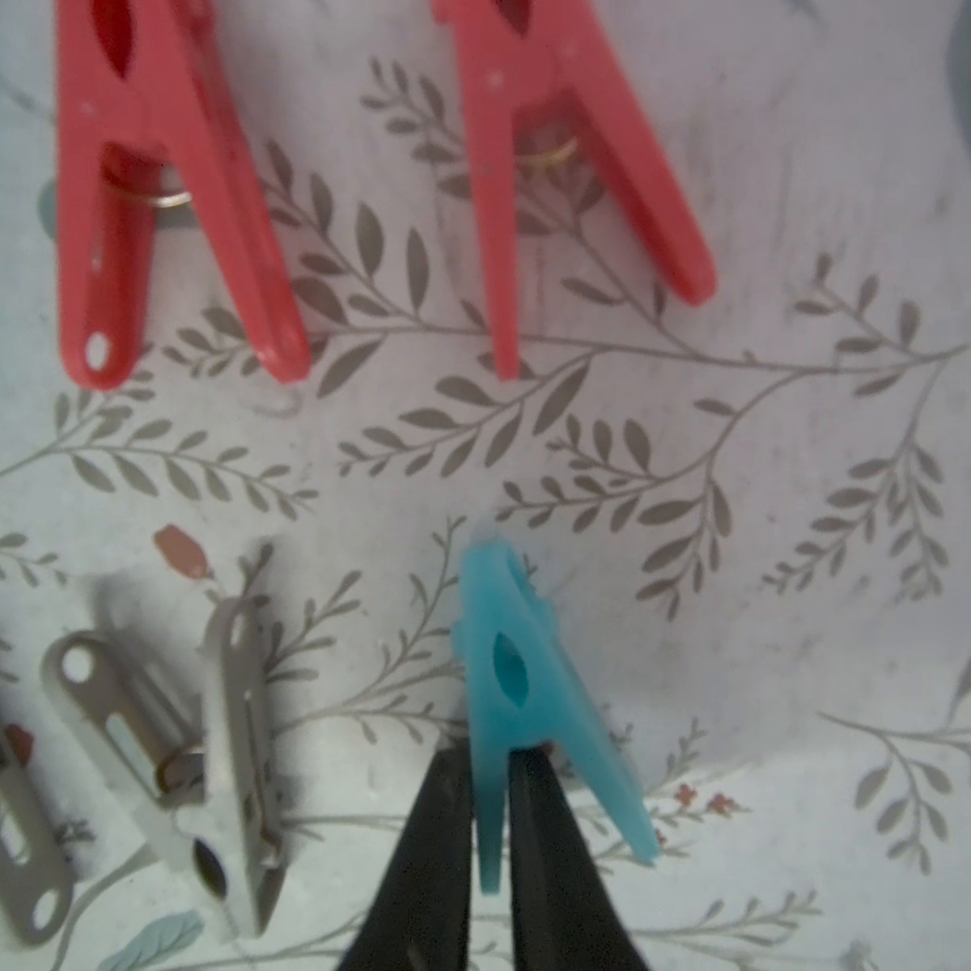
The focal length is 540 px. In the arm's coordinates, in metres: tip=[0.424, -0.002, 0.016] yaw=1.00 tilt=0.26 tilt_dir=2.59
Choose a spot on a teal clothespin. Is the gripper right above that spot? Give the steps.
Teal clothespin: pixel (510, 674)
Where the gripper would land: (492, 785)
Error right in the picture ≈ 0.003 m
Error up in the picture ≈ 0.023 m
Picture right, in the arm's axes = (cos(yaw), sin(yaw)) = (cos(1.00), sin(1.00)) = (0.540, 0.841)
Picture up, in the arm's axes = (-sin(yaw), cos(yaw)) = (-0.841, 0.540)
Move = error right · picture right + error up · picture up = 0.003 · (0.540, 0.841) + 0.023 · (-0.841, 0.540) = (-0.018, 0.015) m
Goal = tip + move = (0.424, -0.002) + (-0.018, 0.015) = (0.406, 0.013) m
Distance to move = √((-0.018)² + 0.015²) = 0.023 m
Lined up (within 0.02 m)? 0.023 ≥ 0.02, so no
